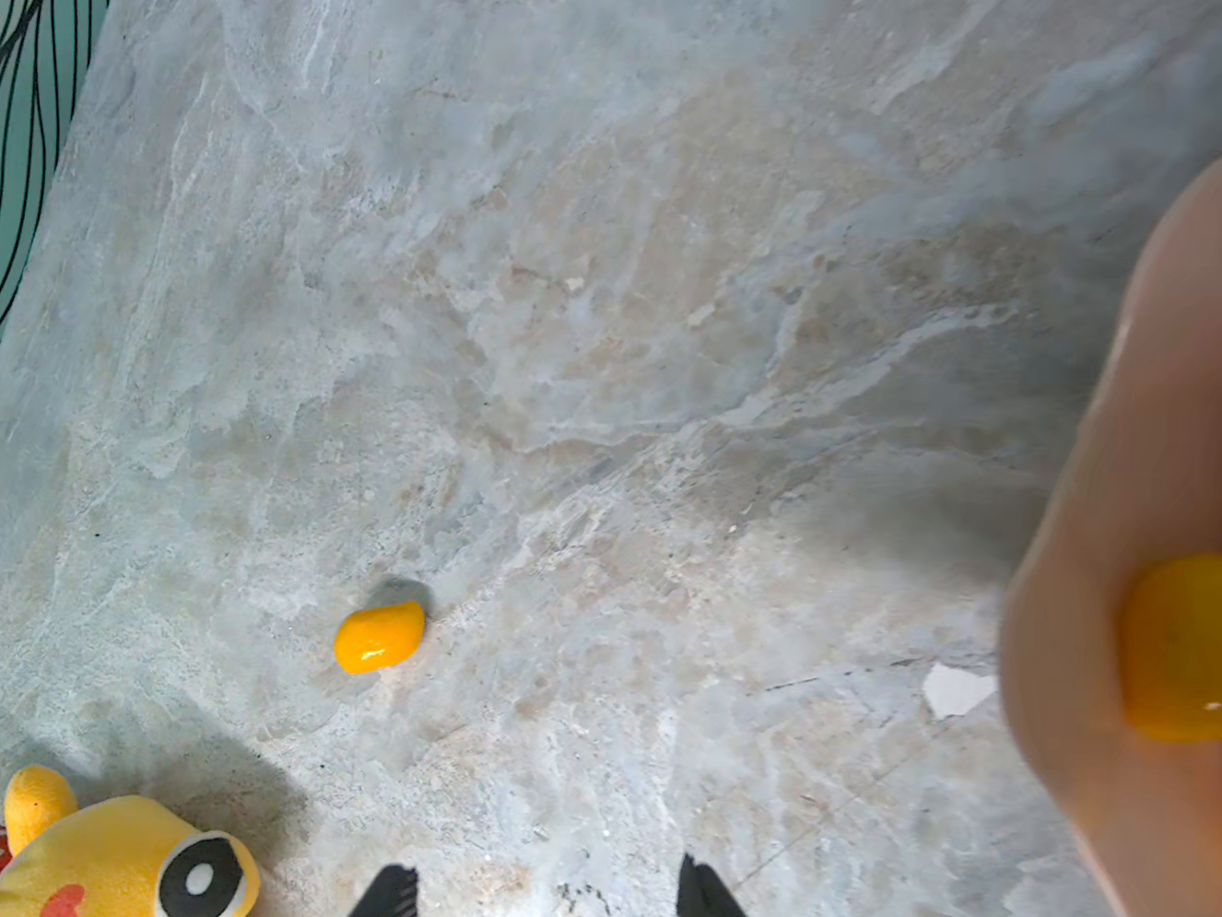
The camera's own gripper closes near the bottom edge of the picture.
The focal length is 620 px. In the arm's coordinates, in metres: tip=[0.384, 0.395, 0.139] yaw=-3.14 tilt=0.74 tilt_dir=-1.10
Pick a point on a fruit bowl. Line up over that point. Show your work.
Fruit bowl: at (1163, 384)
Going straight down, the gripper lands at: (681, 770)
Offset right in the image ≈ 0.120 m
Offset up in the image ≈ 0.091 m
Image right, in the arm's axes = (cos(yaw), sin(yaw)) = (cos(-3.14), sin(-3.14)) = (-1.000, -0.002)
Image up, in the arm's axes = (-sin(yaw), cos(yaw)) = (0.002, -1.000)
Move = offset right × image right + offset up × image up = 0.120 × (-1.000, -0.002) + 0.091 × (0.002, -1.000) = (-0.120, -0.091) m
Target = tip + move = (0.384, 0.395) + (-0.120, -0.091) = (0.264, 0.304) m
Distance to move = √((-0.120)² + (-0.091)²) = 0.151 m
Lined up already (within 0.02 m)? 0.151 ≥ 0.02, so no
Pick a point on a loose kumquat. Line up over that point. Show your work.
Loose kumquat: at (380, 638)
Going straight down, the gripper lands at: (681, 770)
Offset right in the image ≈ -0.112 m
Offset up in the image ≈ 0.043 m
Image right, in the arm's axes = (cos(yaw), sin(yaw)) = (cos(-3.14), sin(-3.14)) = (-1.000, -0.002)
Image up, in the arm's axes = (-sin(yaw), cos(yaw)) = (0.002, -1.000)
Move = offset right × image right + offset up × image up = -0.112 × (-1.000, -0.002) + 0.043 × (0.002, -1.000) = (0.112, -0.043) m
Target = tip + move = (0.384, 0.395) + (0.112, -0.043) = (0.496, 0.352) m
Distance to move = √(0.112² + (-0.043)²) = 0.120 m
Lined up already (within 0.02 m)? 0.120 ≥ 0.02, so no
